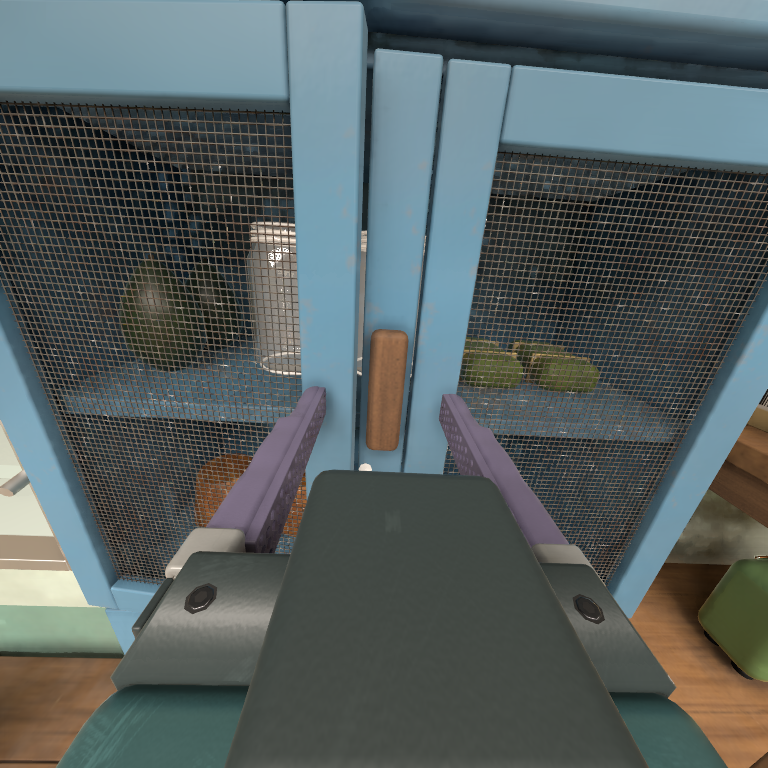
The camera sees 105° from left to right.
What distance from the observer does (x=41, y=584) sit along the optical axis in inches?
23.42

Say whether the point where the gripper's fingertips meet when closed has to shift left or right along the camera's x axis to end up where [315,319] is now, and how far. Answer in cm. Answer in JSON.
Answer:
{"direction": "left", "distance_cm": 3.5}

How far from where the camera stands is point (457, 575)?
3.3 centimetres

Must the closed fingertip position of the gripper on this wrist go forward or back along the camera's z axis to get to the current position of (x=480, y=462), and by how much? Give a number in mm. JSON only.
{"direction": "back", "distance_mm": 61}

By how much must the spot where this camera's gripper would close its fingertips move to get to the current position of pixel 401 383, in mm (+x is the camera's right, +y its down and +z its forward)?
(11, -12, 5)

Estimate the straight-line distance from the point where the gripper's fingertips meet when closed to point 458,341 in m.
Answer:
0.06

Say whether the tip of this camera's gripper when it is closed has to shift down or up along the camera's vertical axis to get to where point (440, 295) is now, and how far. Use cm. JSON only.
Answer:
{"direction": "up", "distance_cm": 6.3}

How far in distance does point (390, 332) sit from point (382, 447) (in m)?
0.07

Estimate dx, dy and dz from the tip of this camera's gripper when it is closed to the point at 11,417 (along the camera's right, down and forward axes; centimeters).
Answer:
(-24.8, 1.1, 2.5)

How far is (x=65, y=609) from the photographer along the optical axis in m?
0.62

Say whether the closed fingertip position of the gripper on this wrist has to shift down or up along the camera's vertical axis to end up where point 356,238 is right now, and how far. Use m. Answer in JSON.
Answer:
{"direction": "up", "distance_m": 0.079}

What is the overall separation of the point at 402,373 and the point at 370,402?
1.06 inches

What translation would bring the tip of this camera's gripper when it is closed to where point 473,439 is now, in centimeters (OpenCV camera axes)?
(3.8, 1.2, -4.7)

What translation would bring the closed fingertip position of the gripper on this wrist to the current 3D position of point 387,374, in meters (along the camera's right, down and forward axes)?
(0.002, -0.017, 0.002)

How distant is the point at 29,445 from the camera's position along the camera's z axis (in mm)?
201

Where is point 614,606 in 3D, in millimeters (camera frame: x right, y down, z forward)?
(41, 40, 52)

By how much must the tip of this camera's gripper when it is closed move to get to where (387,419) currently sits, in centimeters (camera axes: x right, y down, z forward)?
(0.2, 1.1, 1.3)

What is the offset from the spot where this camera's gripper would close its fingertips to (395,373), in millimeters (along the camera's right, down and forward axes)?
(7, -17, 2)

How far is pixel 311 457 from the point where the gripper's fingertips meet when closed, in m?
0.06

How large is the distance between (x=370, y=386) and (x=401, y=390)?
0.062ft
